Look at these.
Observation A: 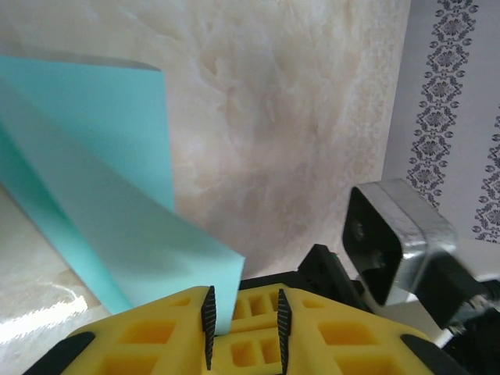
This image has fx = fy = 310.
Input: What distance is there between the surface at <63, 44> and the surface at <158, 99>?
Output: 4.2 cm
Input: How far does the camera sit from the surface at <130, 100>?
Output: 12.3 cm
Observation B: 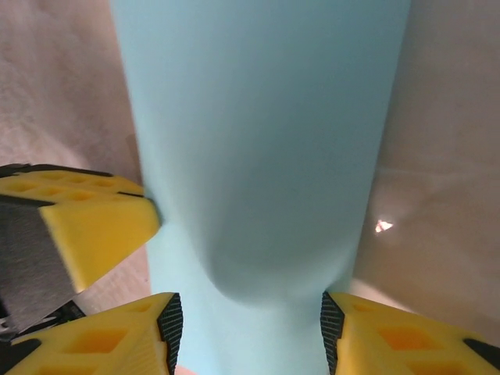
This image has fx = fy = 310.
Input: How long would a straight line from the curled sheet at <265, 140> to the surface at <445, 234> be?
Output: 5.7 cm
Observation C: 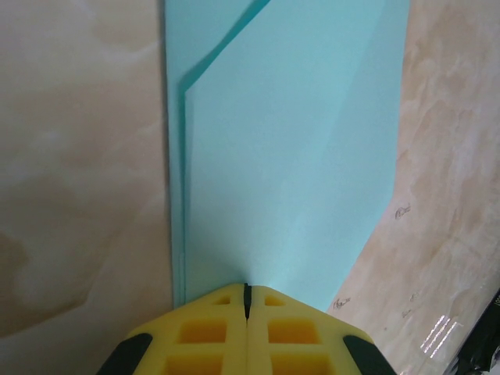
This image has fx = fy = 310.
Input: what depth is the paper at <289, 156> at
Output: 9.2 cm
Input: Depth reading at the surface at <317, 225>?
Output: 10.9 cm
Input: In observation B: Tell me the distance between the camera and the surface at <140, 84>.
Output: 13.2 cm
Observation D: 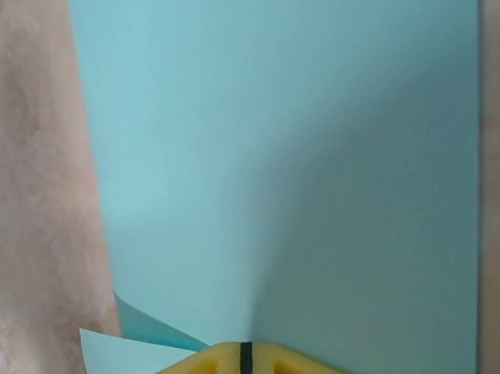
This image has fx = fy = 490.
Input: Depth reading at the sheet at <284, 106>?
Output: 7.9 cm
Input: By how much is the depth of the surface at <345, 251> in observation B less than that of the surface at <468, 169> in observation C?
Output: 9.0 cm
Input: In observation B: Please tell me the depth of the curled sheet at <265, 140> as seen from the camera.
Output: 10.0 cm
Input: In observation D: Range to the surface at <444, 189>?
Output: 6.2 cm
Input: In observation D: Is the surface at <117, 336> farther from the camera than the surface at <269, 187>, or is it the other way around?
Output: the surface at <117, 336>
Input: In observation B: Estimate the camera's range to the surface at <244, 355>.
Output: 15.3 cm
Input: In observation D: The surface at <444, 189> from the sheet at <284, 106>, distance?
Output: 2.9 cm
